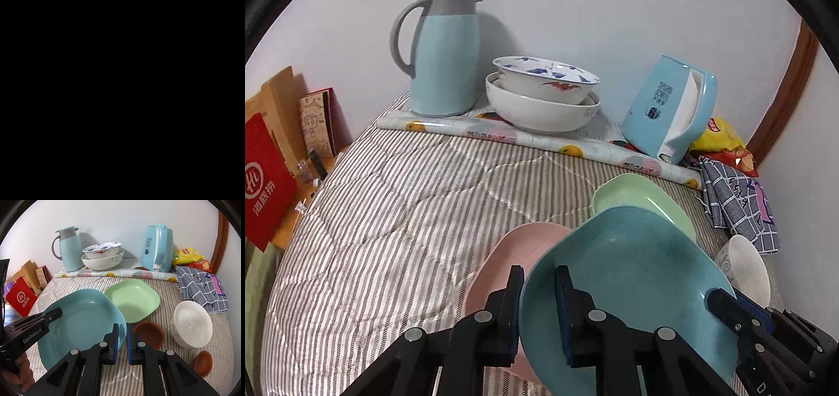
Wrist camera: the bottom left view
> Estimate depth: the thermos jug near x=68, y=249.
Approximately 33.7 cm.
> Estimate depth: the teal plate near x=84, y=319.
Approximately 15.8 cm.
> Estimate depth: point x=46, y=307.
Approximately 28.1 cm.
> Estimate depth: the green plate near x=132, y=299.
Approximately 28.4 cm.
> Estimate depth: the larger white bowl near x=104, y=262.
Approximately 32.3 cm.
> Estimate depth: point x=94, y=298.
Approximately 17.4 cm.
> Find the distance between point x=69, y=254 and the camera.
Approximately 35.5 cm.
